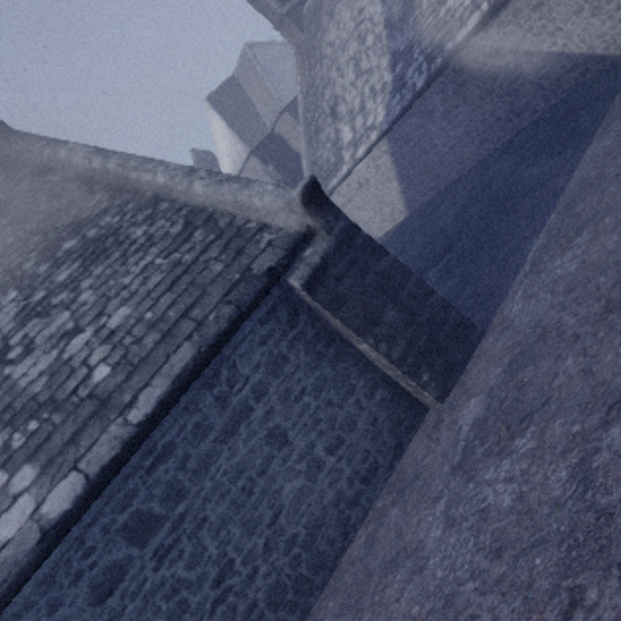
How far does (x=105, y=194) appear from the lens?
10886 mm

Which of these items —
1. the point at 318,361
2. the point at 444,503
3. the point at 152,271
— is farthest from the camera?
the point at 152,271

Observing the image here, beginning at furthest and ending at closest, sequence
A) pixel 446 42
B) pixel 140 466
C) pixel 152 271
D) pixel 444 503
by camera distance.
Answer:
1. pixel 446 42
2. pixel 152 271
3. pixel 140 466
4. pixel 444 503

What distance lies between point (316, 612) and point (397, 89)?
15536 millimetres

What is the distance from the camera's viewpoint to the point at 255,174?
1486 inches

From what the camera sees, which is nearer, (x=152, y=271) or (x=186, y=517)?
(x=186, y=517)

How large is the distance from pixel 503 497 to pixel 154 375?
4253 millimetres

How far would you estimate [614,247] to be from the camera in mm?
6997

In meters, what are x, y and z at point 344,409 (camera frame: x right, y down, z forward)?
(0.49, 1.22, 8.44)

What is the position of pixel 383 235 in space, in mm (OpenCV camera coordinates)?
(3105, -3200, 25824)

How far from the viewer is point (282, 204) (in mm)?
8656

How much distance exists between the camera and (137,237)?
981 centimetres

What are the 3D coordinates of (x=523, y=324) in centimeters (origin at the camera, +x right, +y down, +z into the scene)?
(275, 16, 786)

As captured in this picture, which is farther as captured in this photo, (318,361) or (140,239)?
(140,239)

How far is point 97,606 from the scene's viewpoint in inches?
290

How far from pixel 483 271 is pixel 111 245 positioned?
602cm

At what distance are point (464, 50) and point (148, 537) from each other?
13579 mm

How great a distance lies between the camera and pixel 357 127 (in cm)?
2236

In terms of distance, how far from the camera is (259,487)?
7991mm

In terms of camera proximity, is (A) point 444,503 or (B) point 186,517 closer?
(A) point 444,503

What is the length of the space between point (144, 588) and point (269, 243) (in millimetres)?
4126

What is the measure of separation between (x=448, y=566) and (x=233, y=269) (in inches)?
178

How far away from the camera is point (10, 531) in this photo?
740 cm
